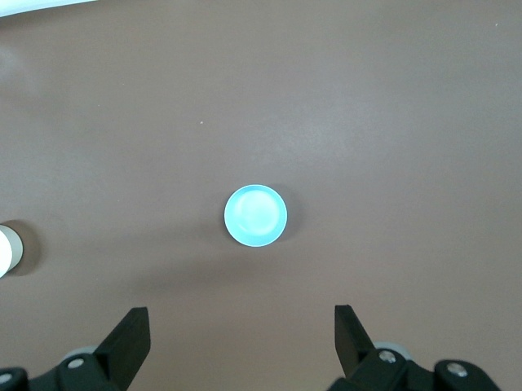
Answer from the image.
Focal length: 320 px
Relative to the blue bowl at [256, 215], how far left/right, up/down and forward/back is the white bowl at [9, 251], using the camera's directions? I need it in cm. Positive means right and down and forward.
-48.8, 7.0, -2.6

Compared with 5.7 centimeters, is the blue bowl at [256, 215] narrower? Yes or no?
no

